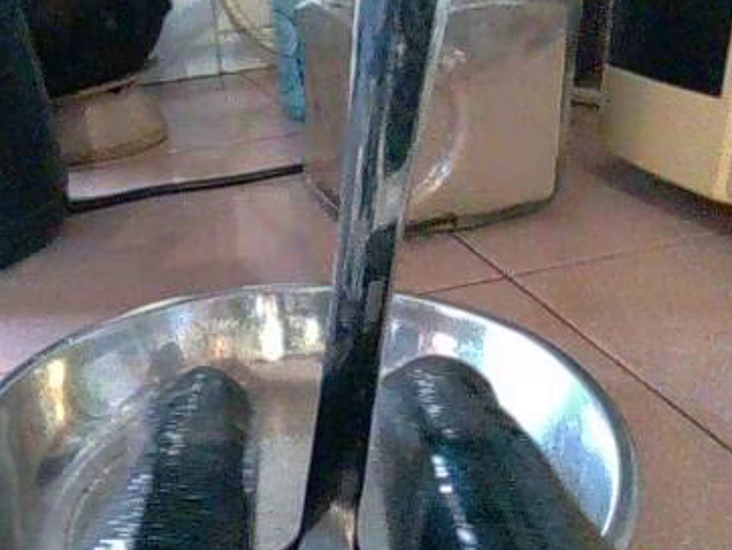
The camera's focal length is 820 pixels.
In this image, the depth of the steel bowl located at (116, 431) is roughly 25.0 cm.
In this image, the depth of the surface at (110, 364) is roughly 26.1 cm.
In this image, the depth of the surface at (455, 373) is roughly 9.2 cm.
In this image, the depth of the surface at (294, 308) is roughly 28.6 cm.
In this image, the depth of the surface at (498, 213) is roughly 41.6 cm.
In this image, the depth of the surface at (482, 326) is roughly 27.0 cm.
